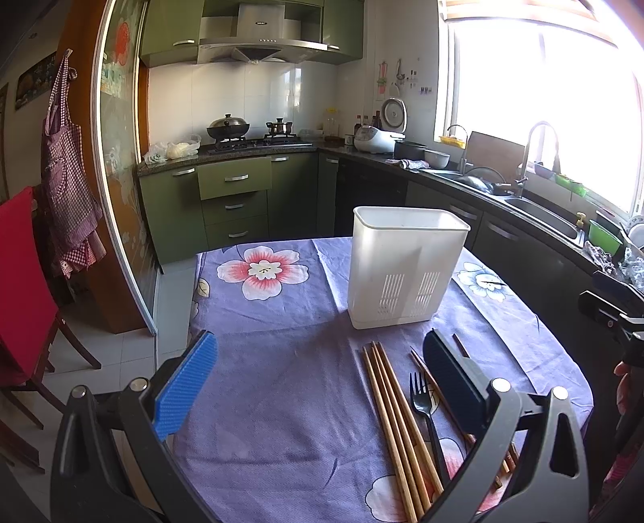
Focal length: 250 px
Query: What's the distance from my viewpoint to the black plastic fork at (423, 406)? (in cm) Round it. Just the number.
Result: 23
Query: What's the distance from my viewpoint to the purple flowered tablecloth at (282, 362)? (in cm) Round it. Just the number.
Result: 28
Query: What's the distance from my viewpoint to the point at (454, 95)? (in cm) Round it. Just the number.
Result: 120
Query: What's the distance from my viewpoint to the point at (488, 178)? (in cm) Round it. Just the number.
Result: 102
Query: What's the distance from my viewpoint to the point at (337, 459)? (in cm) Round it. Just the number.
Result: 18
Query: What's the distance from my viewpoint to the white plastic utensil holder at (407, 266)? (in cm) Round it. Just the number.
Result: 28
